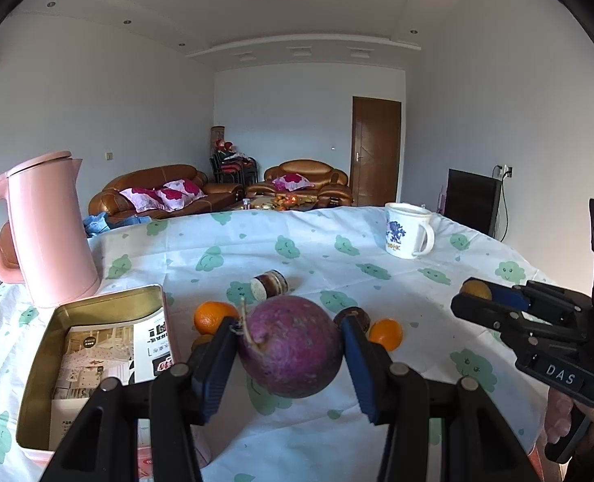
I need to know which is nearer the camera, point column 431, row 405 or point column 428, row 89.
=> point column 431, row 405
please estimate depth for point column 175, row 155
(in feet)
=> approx. 11 feet
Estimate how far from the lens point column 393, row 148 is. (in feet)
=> approx. 13 feet
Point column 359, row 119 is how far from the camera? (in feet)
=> approx. 13 feet
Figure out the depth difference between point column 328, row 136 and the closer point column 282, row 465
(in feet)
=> approx. 13 feet
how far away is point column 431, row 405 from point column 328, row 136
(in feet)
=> approx. 15 feet
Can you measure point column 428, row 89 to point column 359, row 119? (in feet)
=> approx. 5 feet
